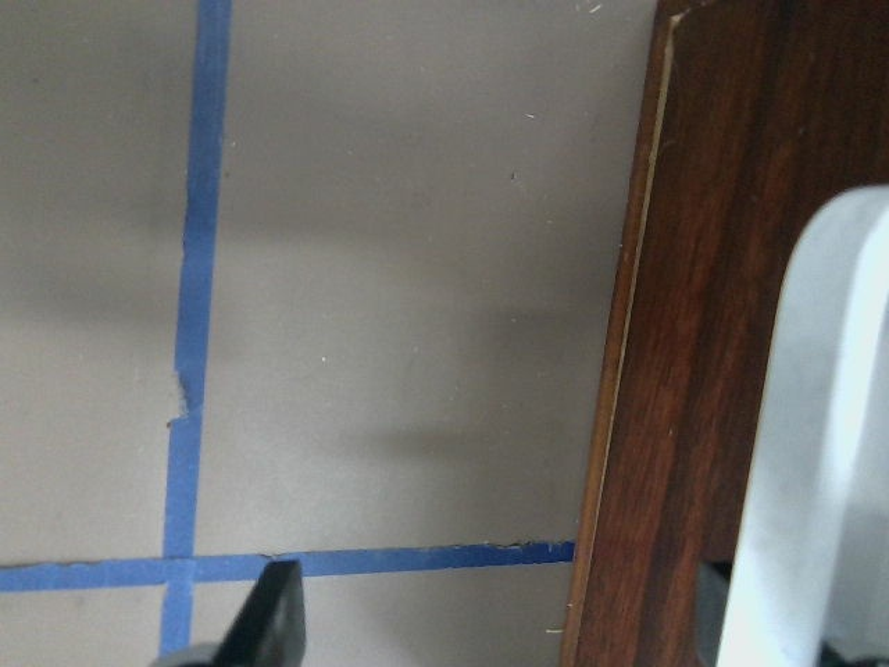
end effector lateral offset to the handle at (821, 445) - right 4.7 centimetres
